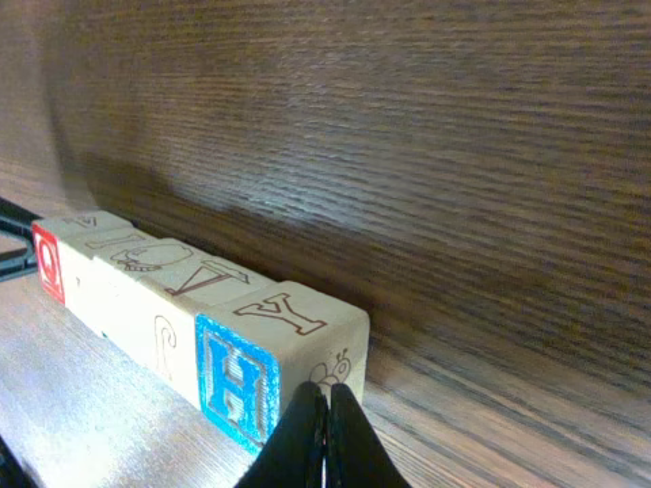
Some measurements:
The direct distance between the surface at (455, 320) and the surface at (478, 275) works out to 0.5 inches.
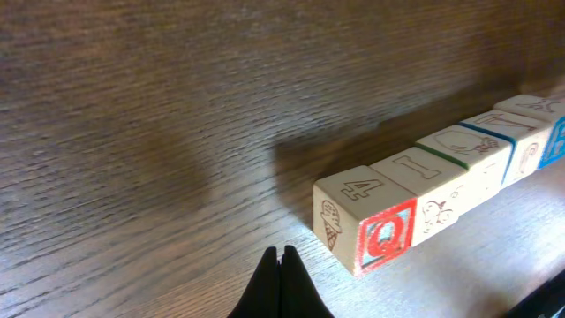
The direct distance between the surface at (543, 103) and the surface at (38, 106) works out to 8.9 inches.
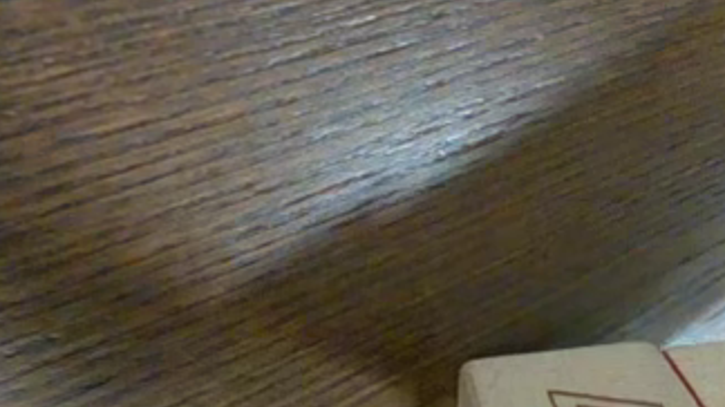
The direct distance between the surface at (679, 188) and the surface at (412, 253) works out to 1.8 inches.
